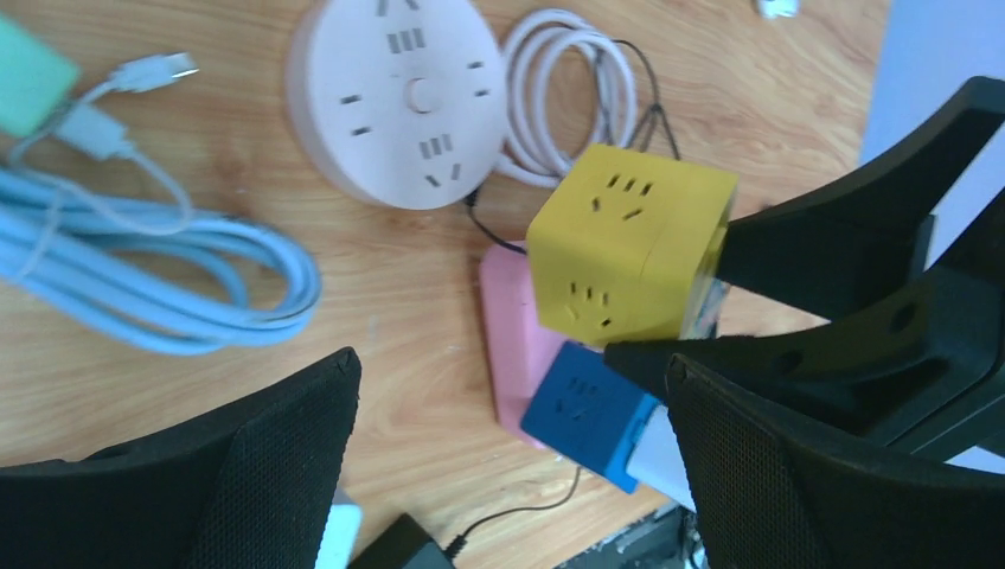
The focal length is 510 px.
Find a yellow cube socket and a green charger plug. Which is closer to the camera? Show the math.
Yellow cube socket: at (626, 234), depth ≈ 17.0 cm
Green charger plug: at (39, 76), depth ≈ 13.7 cm
Comparison: 13.7 < 17.0
Closer: green charger plug
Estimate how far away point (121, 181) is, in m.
0.184
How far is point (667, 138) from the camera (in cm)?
39.8
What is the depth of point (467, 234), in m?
0.292
